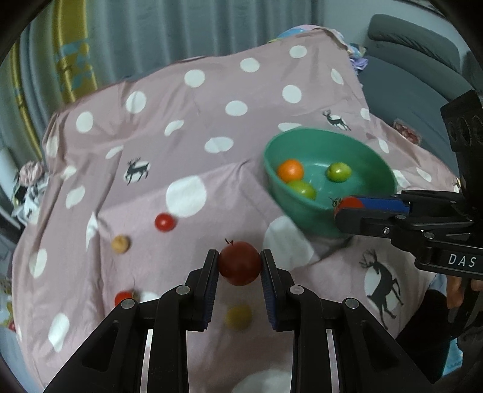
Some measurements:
Q: gripper aperture needed for the small red tomato at (164,222)? (Unit: mm) Format: JSON
A: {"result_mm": 31}
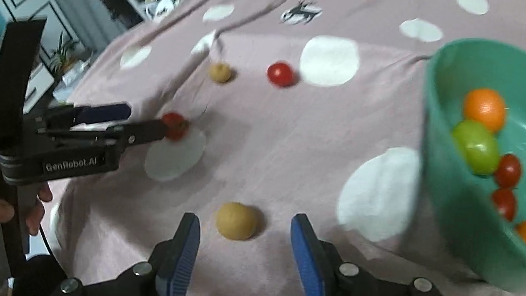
Q: gripper aperture needed for the tan round fruit? (Unit: mm) Format: JSON
A: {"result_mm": 29}
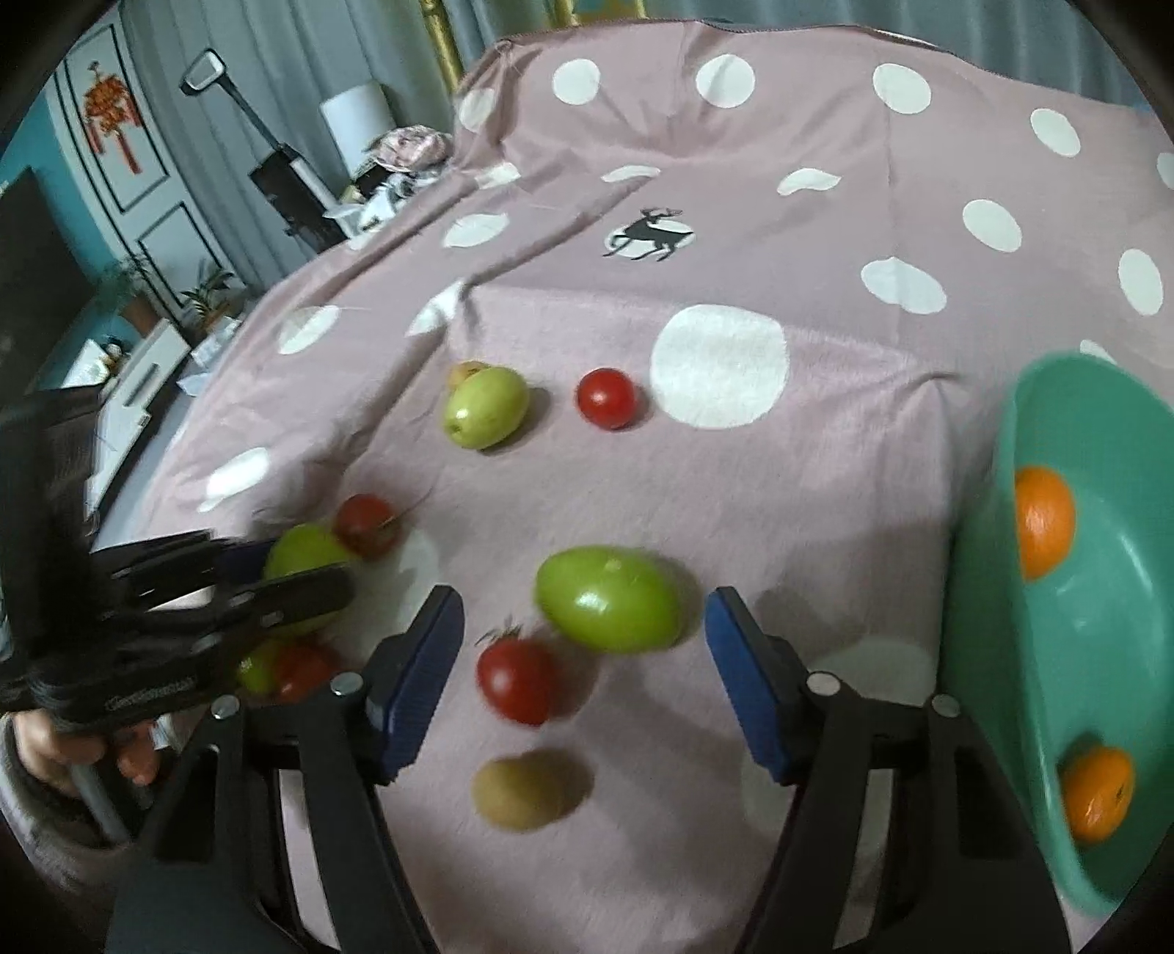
Q: gripper aperture needed for the green fruit at (610,599)? (Unit: mm) Format: JSON
A: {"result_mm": 34}
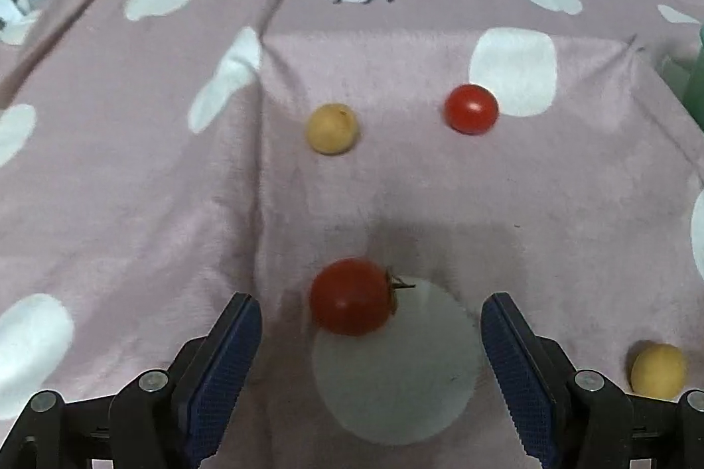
Q: gripper aperture needed for the large tomato at (352,295)? (Unit: mm) Format: JSON
A: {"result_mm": 32}
